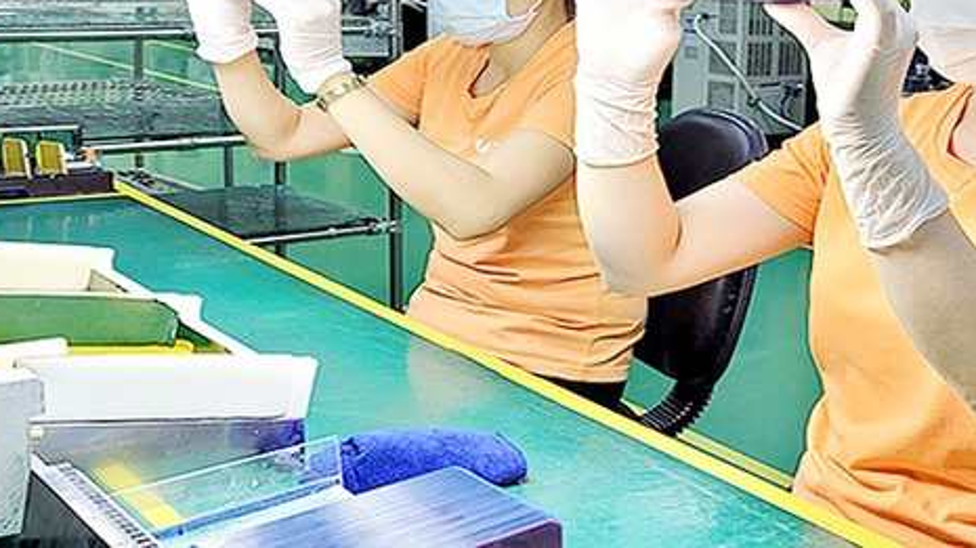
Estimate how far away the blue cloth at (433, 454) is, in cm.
109.0
